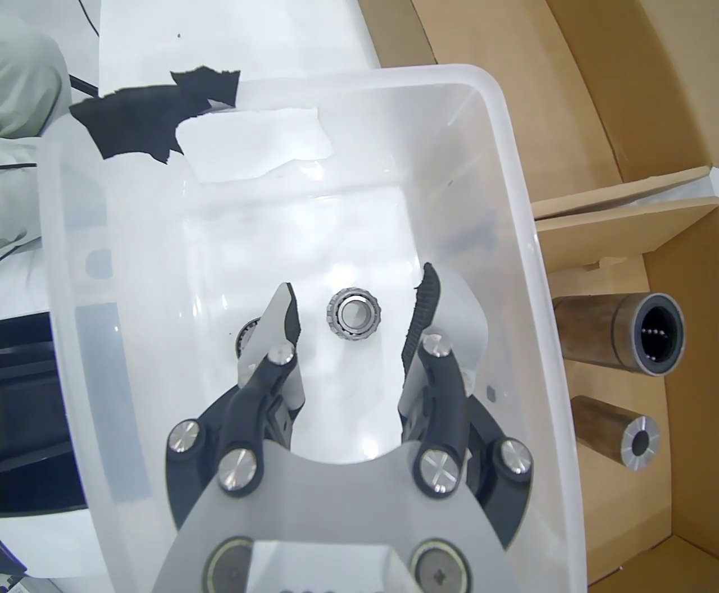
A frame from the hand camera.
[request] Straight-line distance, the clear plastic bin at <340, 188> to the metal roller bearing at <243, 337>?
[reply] Roughly 126 millimetres.
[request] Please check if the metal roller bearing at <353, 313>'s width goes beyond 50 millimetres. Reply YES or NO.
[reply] NO.
